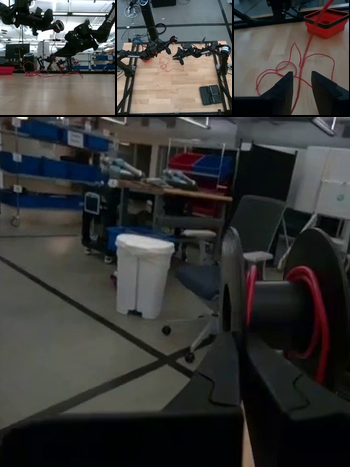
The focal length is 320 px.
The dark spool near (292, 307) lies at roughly 0.12 m from the camera.
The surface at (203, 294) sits 1.98 m from the camera.
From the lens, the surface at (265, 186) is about 4.57 m away.
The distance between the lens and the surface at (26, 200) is 5.35 m.
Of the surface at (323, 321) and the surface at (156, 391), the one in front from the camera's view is the surface at (323, 321).
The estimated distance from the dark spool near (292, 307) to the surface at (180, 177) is 3.93 m.
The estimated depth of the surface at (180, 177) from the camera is 3.80 m.
